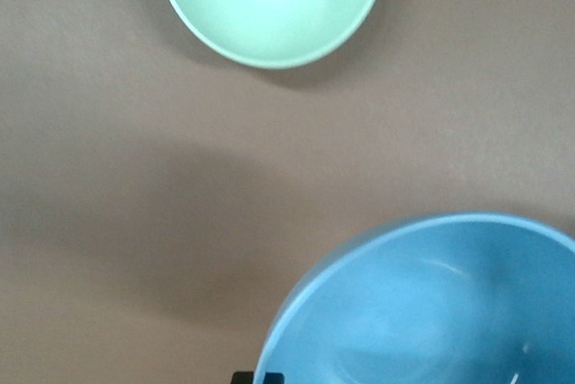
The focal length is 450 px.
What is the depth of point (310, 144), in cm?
33.8
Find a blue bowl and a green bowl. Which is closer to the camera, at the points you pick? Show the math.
Blue bowl: at (456, 355), depth: about 19.4 cm
Green bowl: at (269, 10), depth: about 30.6 cm
Depths: 19.4 < 30.6
Answer: blue bowl
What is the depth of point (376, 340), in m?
0.193
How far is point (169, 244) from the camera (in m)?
0.354
